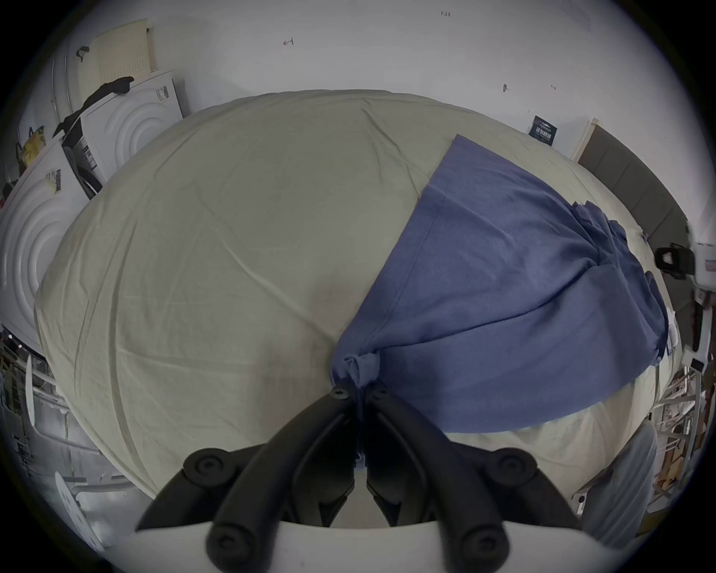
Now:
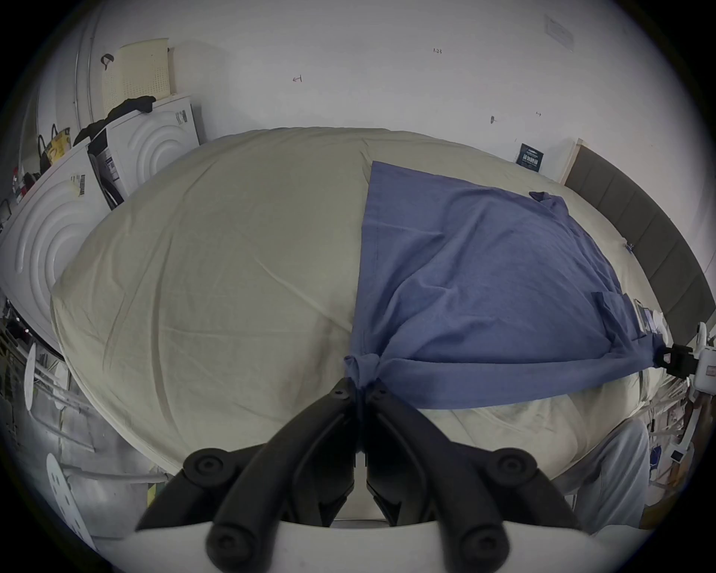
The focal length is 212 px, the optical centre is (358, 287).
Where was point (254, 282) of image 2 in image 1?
[219, 281]
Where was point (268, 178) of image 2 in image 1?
[250, 141]
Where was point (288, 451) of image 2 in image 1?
on the gripper
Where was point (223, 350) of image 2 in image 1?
[183, 387]
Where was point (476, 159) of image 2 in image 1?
[490, 126]
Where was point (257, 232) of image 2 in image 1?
[228, 208]
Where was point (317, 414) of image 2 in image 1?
on the gripper
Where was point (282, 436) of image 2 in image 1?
on the gripper
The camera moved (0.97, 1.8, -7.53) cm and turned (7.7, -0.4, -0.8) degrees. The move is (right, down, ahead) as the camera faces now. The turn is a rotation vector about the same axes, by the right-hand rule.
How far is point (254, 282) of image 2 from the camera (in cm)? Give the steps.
Same point in image 1: (219, 281)
Lens distortion: too large to triangulate
Estimated depth ≈ 21.4 cm
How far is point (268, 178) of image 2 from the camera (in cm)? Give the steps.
Same point in image 1: (250, 141)
Lens distortion: too large to triangulate
Estimated depth ≈ 37.9 cm
